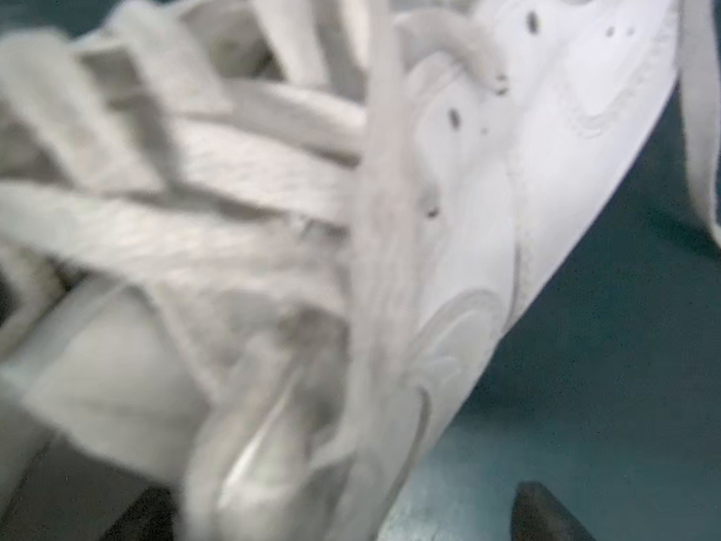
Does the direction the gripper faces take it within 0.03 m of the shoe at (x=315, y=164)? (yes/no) No.
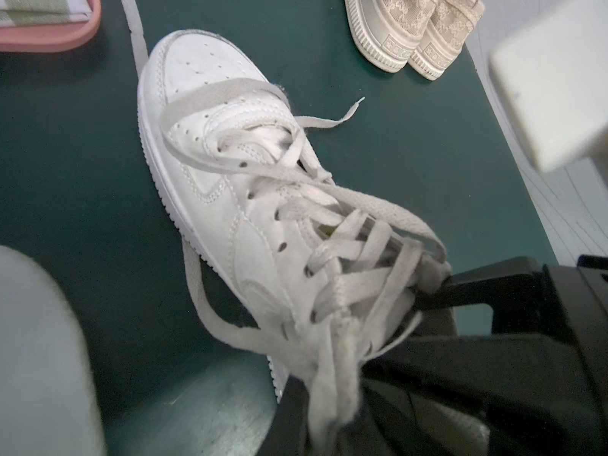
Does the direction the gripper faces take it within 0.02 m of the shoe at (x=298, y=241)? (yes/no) No.
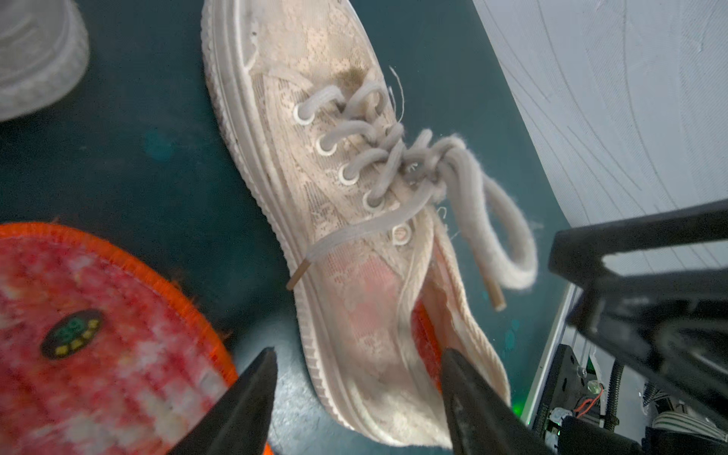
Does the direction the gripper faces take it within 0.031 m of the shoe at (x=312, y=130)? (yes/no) No.
